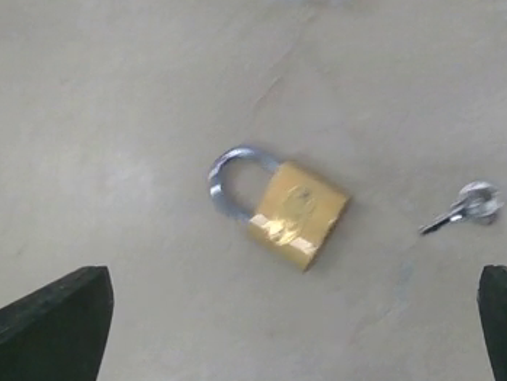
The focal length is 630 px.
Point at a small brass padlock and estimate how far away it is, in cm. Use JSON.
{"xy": [302, 204], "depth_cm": 25.7}
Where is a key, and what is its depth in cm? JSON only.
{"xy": [478, 204], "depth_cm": 25.1}
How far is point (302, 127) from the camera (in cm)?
26.9
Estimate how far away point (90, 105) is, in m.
0.29
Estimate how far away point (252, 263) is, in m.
0.27
